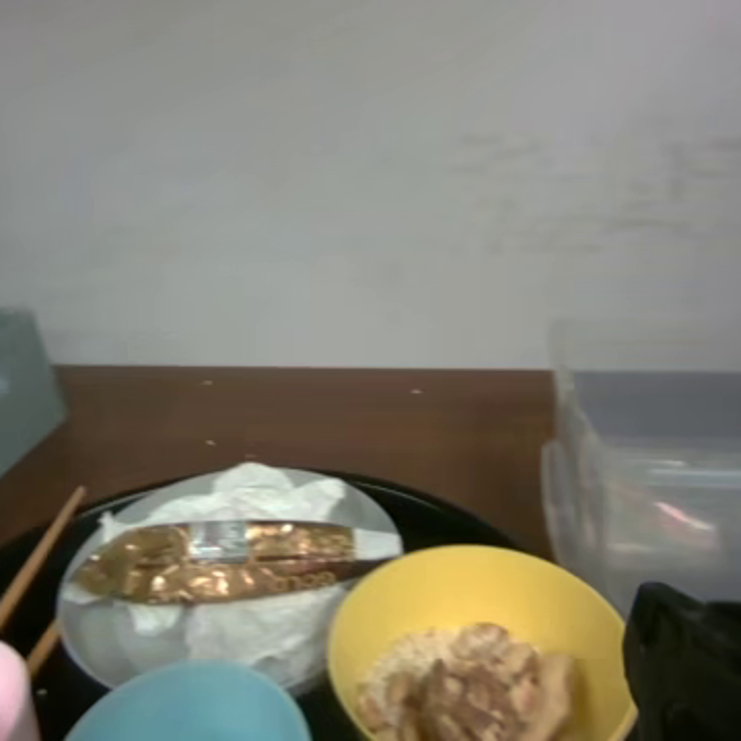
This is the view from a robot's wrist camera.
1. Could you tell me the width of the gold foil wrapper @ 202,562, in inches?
1.6
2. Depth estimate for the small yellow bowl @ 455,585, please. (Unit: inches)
12.3
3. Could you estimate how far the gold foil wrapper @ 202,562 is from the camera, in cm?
34.7
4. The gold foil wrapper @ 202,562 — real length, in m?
0.144
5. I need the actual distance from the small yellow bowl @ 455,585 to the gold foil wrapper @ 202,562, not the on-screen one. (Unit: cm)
12.8
